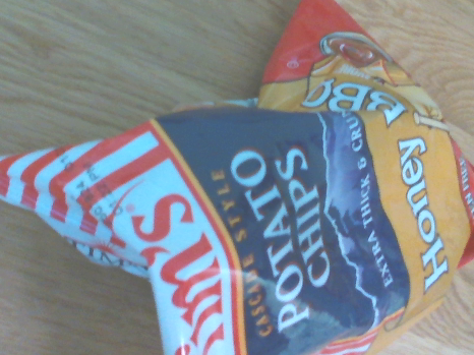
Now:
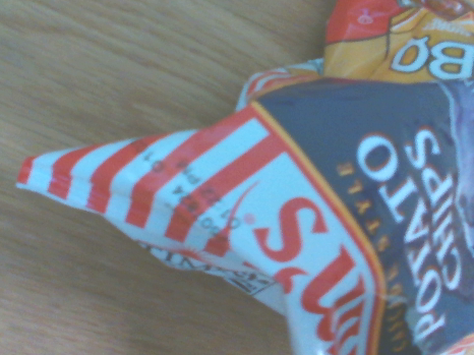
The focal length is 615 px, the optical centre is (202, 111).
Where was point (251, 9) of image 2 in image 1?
[193, 67]
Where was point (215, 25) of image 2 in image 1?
[159, 84]
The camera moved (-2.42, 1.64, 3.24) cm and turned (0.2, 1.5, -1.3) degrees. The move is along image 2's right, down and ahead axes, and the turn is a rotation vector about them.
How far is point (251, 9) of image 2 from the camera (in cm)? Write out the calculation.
In image 1: (193, 67)
Lens distortion: small
With the camera's turn undone = (193, 67) rotated by (-0.2, -1.5, 1.3) degrees = (178, 69)
Disparity in x = 178 - 251 = -73 px
Pixels from centre = 178 - 202 = -24 px
Depth = (focal length · move right - pixels from centre · move ahead) / disparity = (615 · (-2.42) - (-24) · 3.24) / (-73) = (-1488.3 - (-77.76)) / (-73) = -1410.54 / (-73) = 19.3 cm
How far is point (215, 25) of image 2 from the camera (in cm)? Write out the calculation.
In image 1: (159, 84)
Lens distortion: small
With the camera's turn undone = (159, 84) rotated by (-0.2, -1.5, 1.3) degrees = (143, 85)
Disparity in x = 143 - 215 = -72 px
Pixels from centre = 143 - 202 = -59 px
Depth = (focal length · move right - pixels from centre · move ahead) / disparity = (615 · (-2.42) - (-59) · 3.24) / (-72) = (-1488.3 - (-191.16)) / (-72) = -1297.14 / (-72) = 18.0 cm
